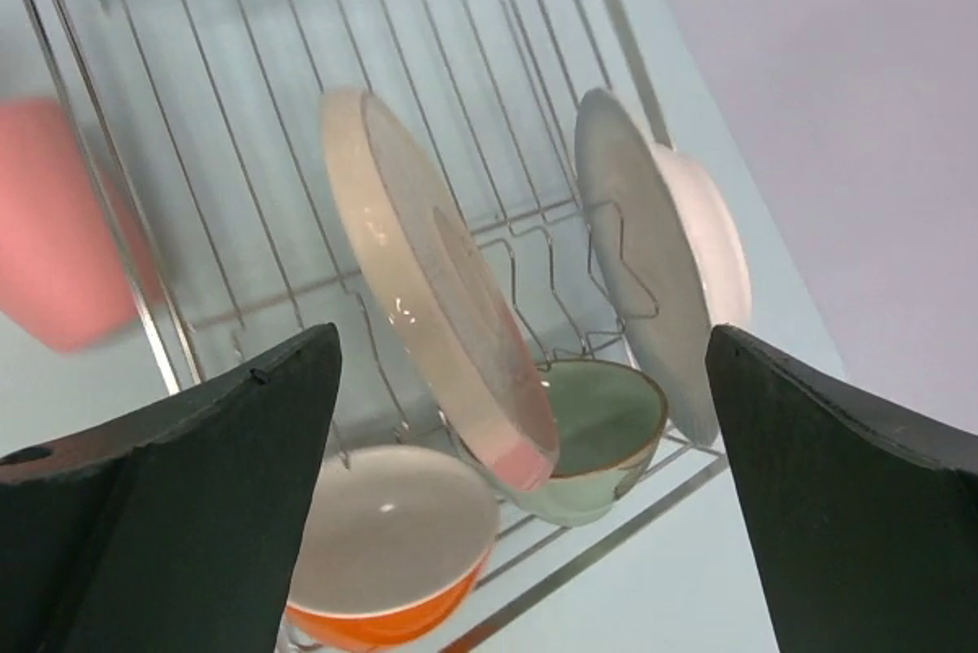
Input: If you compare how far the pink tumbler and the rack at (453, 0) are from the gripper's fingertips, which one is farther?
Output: rack
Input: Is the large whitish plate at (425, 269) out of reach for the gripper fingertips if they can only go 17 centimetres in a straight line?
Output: nope
